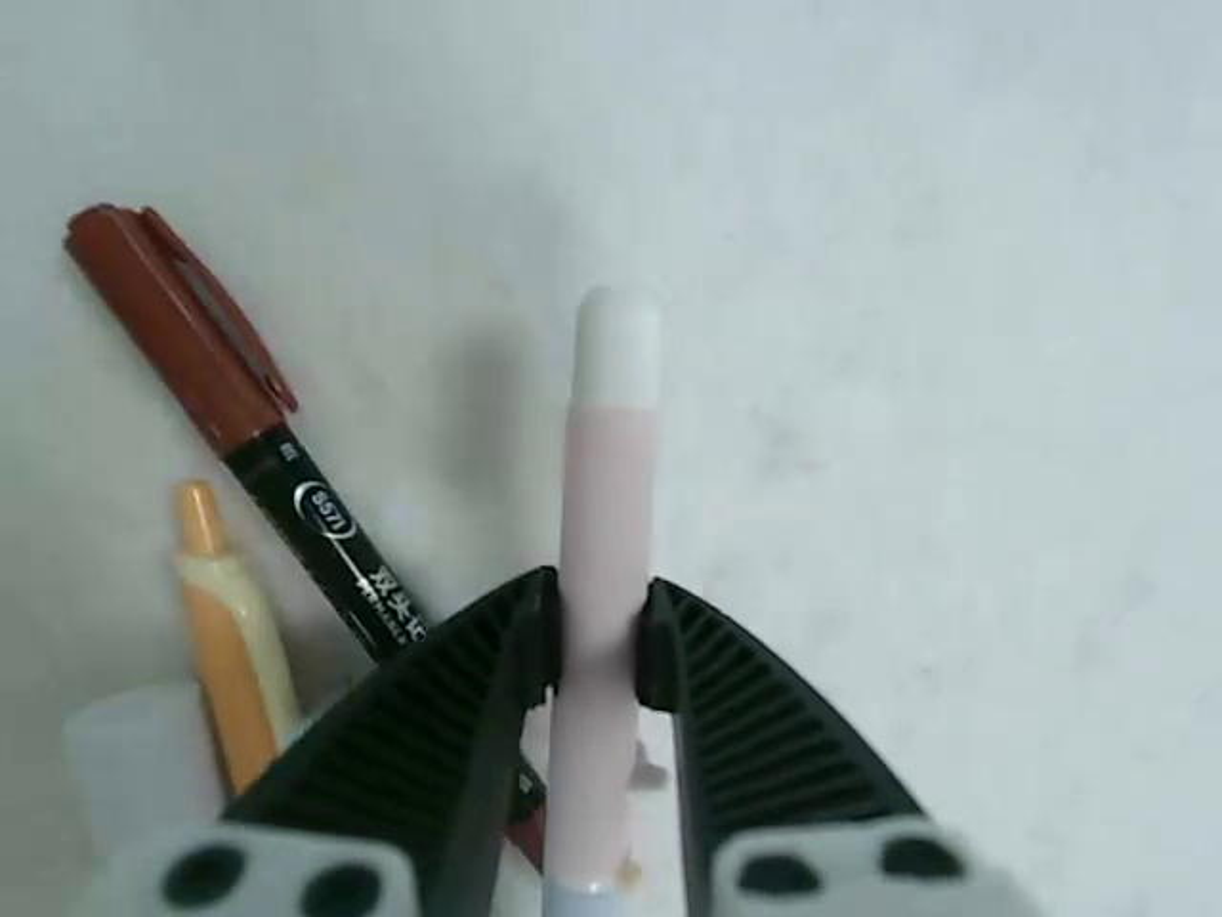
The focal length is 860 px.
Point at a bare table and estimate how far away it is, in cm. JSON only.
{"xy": [953, 287], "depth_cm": 14.5}
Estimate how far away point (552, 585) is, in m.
0.127
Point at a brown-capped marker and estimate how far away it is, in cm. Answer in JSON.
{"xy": [180, 327], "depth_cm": 13.2}
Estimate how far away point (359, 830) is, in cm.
8.0
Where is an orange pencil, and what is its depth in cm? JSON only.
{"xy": [228, 621], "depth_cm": 14.0}
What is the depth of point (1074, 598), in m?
0.155
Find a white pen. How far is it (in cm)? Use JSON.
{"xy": [613, 438], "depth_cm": 12.2}
